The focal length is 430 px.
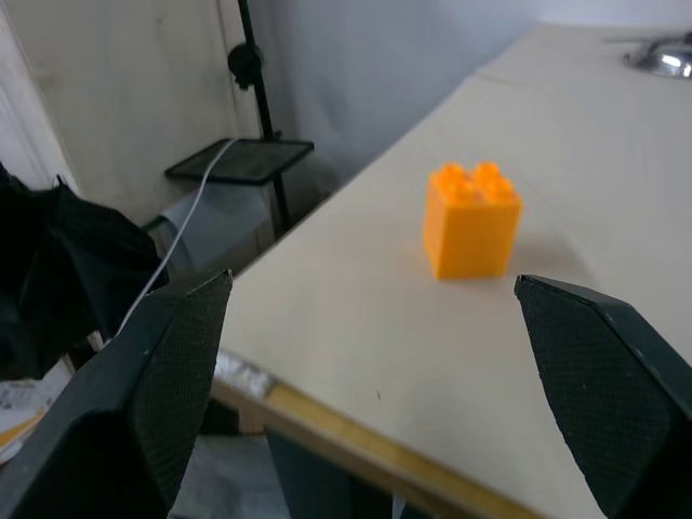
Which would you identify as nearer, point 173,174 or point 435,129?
point 435,129

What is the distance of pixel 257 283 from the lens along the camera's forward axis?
0.212m

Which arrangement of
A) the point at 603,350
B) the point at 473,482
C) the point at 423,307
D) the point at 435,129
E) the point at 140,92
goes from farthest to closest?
the point at 140,92 > the point at 435,129 > the point at 423,307 > the point at 473,482 > the point at 603,350

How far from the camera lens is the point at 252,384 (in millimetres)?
177

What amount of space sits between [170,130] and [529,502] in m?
0.820

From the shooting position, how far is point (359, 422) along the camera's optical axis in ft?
0.514

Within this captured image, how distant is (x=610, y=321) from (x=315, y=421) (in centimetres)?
12.2

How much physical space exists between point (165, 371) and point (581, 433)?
72 mm

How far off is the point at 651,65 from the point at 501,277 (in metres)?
0.440

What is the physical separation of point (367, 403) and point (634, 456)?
0.330ft

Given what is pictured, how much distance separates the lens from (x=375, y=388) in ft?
0.521

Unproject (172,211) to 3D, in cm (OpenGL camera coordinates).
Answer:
(-31.4, 9.0, -77.4)

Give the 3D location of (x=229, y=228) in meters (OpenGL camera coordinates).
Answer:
(-0.229, 0.063, -0.848)

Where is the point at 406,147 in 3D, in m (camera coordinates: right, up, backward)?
(0.050, 0.092, -0.348)

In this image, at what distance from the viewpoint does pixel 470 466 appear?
131 mm

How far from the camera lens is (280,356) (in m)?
0.175

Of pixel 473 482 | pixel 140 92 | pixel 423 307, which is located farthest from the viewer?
pixel 140 92

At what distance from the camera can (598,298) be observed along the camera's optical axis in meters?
0.077

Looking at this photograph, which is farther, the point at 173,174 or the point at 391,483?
the point at 173,174

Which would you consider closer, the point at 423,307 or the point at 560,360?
the point at 560,360

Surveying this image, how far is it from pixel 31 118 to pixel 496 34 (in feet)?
2.658

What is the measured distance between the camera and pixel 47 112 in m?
0.609

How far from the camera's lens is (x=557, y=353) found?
85 mm
